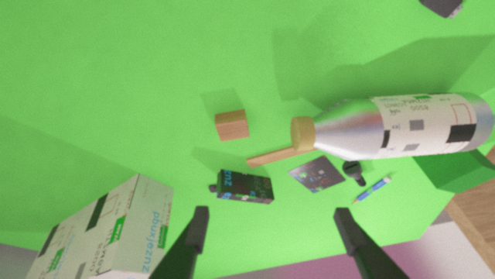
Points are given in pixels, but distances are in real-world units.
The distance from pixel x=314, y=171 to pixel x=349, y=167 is 44 mm.
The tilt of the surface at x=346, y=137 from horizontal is 39°.
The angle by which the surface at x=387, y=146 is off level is 13°.
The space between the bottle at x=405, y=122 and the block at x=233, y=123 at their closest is 39 mm.
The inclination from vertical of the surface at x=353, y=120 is 23°.
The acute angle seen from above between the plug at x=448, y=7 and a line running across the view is 22°.
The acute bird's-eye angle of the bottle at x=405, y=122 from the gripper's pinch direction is 0°.
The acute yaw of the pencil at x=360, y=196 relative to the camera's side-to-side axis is 72°.
